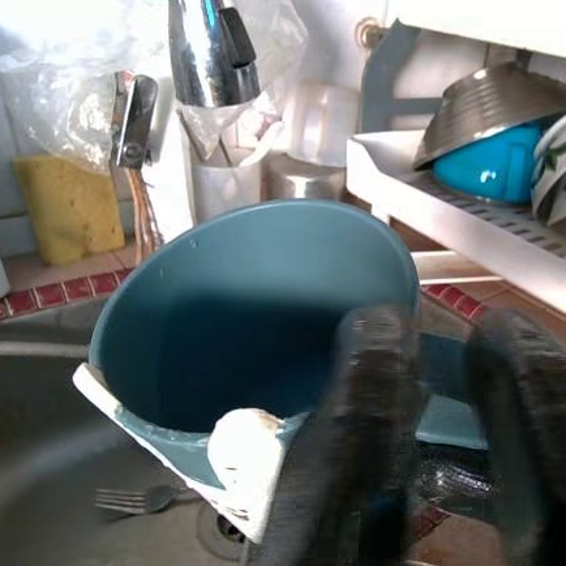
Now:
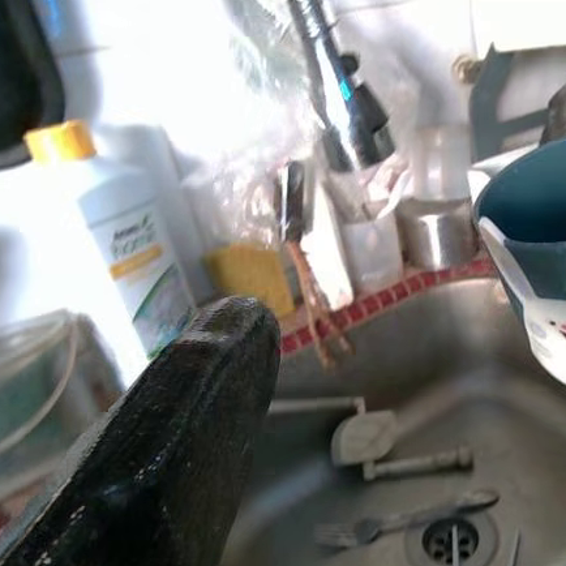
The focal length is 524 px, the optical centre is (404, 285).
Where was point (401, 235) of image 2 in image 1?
[264, 190]
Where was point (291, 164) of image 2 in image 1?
[142, 80]
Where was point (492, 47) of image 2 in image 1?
[397, 19]
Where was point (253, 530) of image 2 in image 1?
[18, 485]
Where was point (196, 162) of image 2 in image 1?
[15, 41]
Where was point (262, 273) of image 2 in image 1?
[88, 196]
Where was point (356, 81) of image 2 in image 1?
[223, 2]
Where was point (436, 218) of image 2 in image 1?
[306, 180]
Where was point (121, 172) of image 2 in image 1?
out of view
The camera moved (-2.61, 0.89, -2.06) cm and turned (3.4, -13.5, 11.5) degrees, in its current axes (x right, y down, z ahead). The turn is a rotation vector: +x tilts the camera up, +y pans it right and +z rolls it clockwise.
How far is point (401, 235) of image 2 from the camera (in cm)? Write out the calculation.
In image 1: (264, 190)
Lens distortion: small
Without the rotation = (264, 190) rotated by (-3.4, 13.5, -11.5) degrees = (378, 241)
Parallax in x = 378 - 401 = -23 px
Pixels from centre = 378 - 404 = -26 px
Depth = (focal length * move right - pixels from centre * move ahead) / parallax = (524 * (-2.61) - (-26) * (-2.06)) / (-23) = (-1367.64 - 53.56) / (-23) = -1421.2 / (-23) = 61.8 cm
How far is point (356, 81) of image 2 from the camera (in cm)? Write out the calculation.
In image 1: (223, 2)
Lens distortion: small
Without the rotation = (223, 2) rotated by (-3.4, 13.5, -11.5) degrees = (311, 82)
Parallax in x = 311 - 356 = -45 px
Pixels from centre = 311 - 404 = -93 px
Depth = (focal length * move right - pixels from centre * move ahead) / parallax = (524 * (-2.61) - (-93) * (-2.06)) / (-45) = (-1367.64 - 191.58) / (-45) = -1559.22 / (-45) = 34.6 cm
